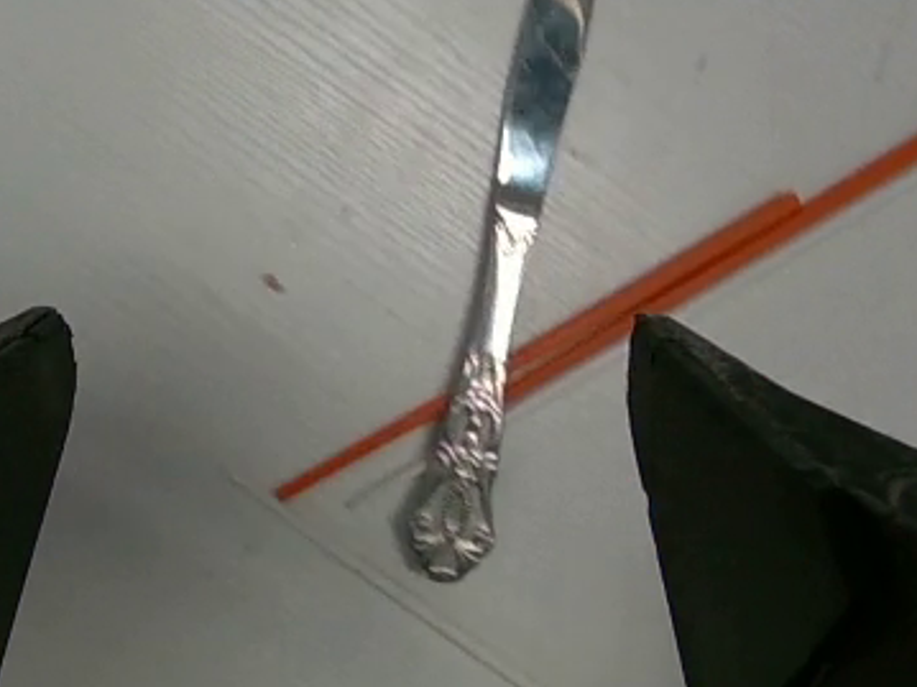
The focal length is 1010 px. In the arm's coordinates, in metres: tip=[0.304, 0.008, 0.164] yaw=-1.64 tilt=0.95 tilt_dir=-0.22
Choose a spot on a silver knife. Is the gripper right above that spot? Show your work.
Silver knife: at (448, 524)
Spot straight below the gripper: (259, 301)
Offset right in the picture ~ 0.058 m
Offset up in the picture ~ -0.068 m
Picture right, in the arm's axes = (cos(yaw), sin(yaw)) = (cos(-1.64), sin(-1.64)) = (-0.069, -0.998)
Picture up, in the arm's axes = (-sin(yaw), cos(yaw)) = (0.998, -0.069)
Move = offset right * picture right + offset up * picture up = 0.058 * (-0.069, -0.998) + (-0.068) * (0.998, -0.069) = (-0.072, -0.053) m
Target = tip + move = (0.304, 0.008) + (-0.072, -0.053) = (0.232, -0.045) m
Length of the move = sqrt((-0.072)**2 + (-0.053)**2) = 0.089 m
Lined up (within 0.02 m)? 0.089 >= 0.02, so no
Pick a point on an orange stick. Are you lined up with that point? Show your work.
Orange stick: at (726, 243)
Spot straight below the gripper: (259, 301)
Offset right in the picture ~ 0.148 m
Offset up in the picture ~ 0.018 m
Picture right, in the arm's axes = (cos(yaw), sin(yaw)) = (cos(-1.64), sin(-1.64)) = (-0.069, -0.998)
Picture up, in the arm's axes = (-sin(yaw), cos(yaw)) = (0.998, -0.069)
Move = offset right * picture right + offset up * picture up = 0.148 * (-0.069, -0.998) + 0.018 * (0.998, -0.069) = (0.008, -0.149) m
Target = tip + move = (0.304, 0.008) + (0.008, -0.149) = (0.312, -0.141) m
Length of the move = sqrt(0.008**2 + (-0.149)**2) = 0.149 m
Lined up (within 0.02 m)? 0.149 >= 0.02, so no
